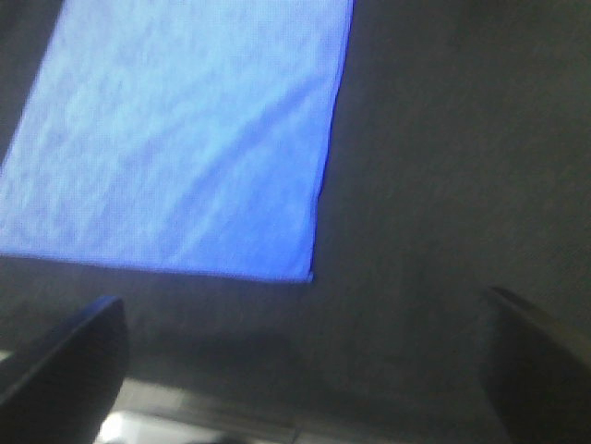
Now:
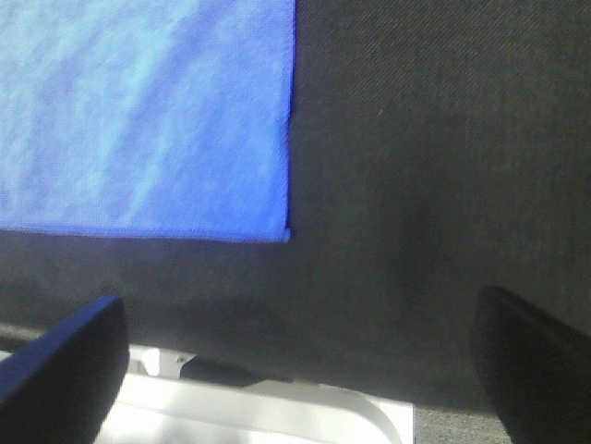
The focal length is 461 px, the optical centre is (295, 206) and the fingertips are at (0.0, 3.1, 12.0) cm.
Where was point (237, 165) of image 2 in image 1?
[274, 223]
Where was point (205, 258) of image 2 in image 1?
[237, 295]
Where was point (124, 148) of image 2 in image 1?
[184, 205]
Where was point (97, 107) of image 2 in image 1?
[168, 175]
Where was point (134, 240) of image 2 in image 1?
[178, 275]
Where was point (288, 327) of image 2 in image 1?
[302, 360]
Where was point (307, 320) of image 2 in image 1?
[320, 353]
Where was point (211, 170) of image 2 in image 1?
[252, 226]
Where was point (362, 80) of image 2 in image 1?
[377, 172]
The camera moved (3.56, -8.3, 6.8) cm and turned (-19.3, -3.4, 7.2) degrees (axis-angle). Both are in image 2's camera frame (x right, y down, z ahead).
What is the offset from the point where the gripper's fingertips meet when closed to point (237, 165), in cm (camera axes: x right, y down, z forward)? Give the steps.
In image 1: (274, 223)
Lens distortion: small
With the camera's turn undone = (274, 223) rotated by (19.3, 3.4, -7.2) degrees = (293, 65)
Disparity in y = 65 - 165 = -100 px
Pixels from centre = 65 - 206 = -141 px
Depth = (focal length * move down - pixels from centre * move ahead) / disparity = (461 * (-8.3) - (-141) * 6.8) / (-100) = (-3826.3 - (-958.8)) / (-100) = -2867.5 / (-100) = 28.7 cm
Right of the camera = (x - centre x) * depth / focal length = (237 - 295) * 28.7 / 461 = -3.6 cm
Down from the camera = (y - centre y) * depth / focal length = (165 - 206) * 28.7 / 461 = -2.6 cm
Offset = (right, down, depth) - fingertips = (-3.6, -2.6, 28.7) - (0.0, 3.1, 12.0) = (-3.6, -5.7, 16.7) cm
Would closing now pinch that exact spot? no
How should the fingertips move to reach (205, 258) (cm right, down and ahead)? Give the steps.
In image 1: (237, 295)
Lens distortion: small
With the camera's turn undone = (237, 295) rotated by (19.3, 3.4, -7.2) degrees = (267, 143)
Disparity in y = 143 - 258 = -115 px
Pixels from centre = 143 - 206 = -63 px
Depth = (focal length * move down - pixels from centre * move ahead) / disparity = (461 * (-8.3) - (-63) * 6.8) / (-115) = (-3826.3 - (-428.4)) / (-115) = -3397.9 / (-115) = 29.5 cm
Right of the camera = (x - centre x) * depth / focal length = (205 - 295) * 29.5 / 461 = -5.8 cm
Down from the camera = (y - centre y) * depth / focal length = (258 - 206) * 29.5 / 461 = 3.3 cm
Offset = (right, down, depth) - fingertips = (-5.8, 3.3, 29.5) - (0.0, 3.1, 12.0) = (-5.8, 0.2, 17.5) cm
Would closing now pinch that exact spot? no
